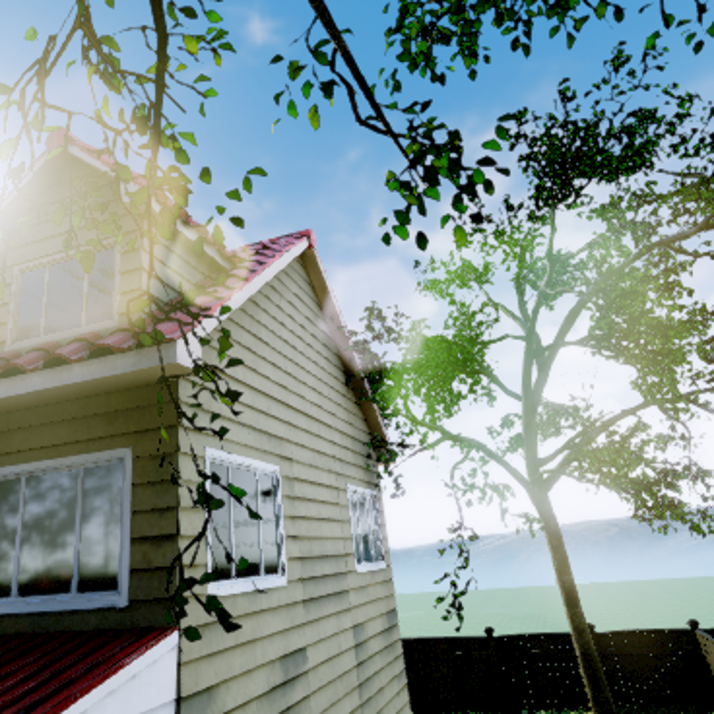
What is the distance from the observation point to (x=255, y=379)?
797 cm

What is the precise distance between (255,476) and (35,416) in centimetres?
262

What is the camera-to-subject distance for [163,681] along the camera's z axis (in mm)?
5187

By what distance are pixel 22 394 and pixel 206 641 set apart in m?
2.96

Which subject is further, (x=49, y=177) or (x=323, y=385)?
(x=323, y=385)

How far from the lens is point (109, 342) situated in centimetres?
577

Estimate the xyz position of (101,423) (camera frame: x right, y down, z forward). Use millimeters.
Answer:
(-2634, 666, 6206)

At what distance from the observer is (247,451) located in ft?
24.3

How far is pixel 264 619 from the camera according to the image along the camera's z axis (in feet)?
23.4

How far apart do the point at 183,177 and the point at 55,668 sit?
153 inches

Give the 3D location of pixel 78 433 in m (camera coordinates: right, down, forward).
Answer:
(-2.90, 0.77, 6.25)

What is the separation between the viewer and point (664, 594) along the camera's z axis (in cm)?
5518

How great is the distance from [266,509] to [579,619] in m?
11.0

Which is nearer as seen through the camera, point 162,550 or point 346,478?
point 162,550

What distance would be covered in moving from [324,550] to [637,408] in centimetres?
1113

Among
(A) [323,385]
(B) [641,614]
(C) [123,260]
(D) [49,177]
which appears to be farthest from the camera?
(B) [641,614]

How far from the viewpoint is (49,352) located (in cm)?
639

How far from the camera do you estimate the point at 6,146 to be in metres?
3.32

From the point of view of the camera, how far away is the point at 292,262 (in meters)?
10.3

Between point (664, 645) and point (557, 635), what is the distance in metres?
2.58

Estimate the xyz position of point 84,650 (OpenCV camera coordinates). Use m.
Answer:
(-2.25, 2.37, 5.14)

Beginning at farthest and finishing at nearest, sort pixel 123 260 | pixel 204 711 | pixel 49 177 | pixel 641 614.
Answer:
pixel 641 614 > pixel 49 177 > pixel 123 260 > pixel 204 711

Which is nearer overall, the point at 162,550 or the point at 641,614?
the point at 162,550
